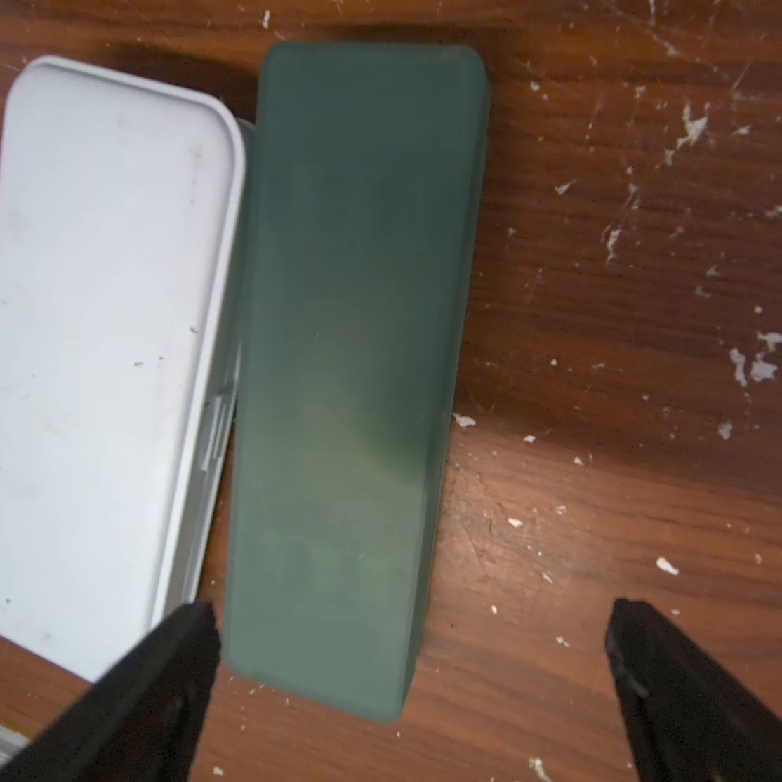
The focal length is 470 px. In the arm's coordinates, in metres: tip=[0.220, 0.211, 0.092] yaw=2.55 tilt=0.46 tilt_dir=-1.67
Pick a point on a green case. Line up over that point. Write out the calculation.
Green case: pixel (364, 187)
Going straight down, the gripper lands at: (430, 526)
Error right in the image ~ -0.020 m
Error up in the image ~ 0.096 m
Image right, in the arm's axes = (cos(yaw), sin(yaw)) = (cos(2.55), sin(2.55)) = (-0.830, 0.558)
Image up, in the arm's axes = (-sin(yaw), cos(yaw)) = (-0.558, -0.830)
Move = error right * image right + error up * image up = -0.020 * (-0.830, 0.558) + 0.096 * (-0.558, -0.830) = (-0.037, -0.091) m
New position = tip + move = (0.220, 0.211) + (-0.037, -0.091) = (0.183, 0.120) m
Length of the move = sqrt((-0.037)**2 + (-0.091)**2) = 0.098 m
Lined up before moving (within 0.02 m)? 0.098 >= 0.02, so no
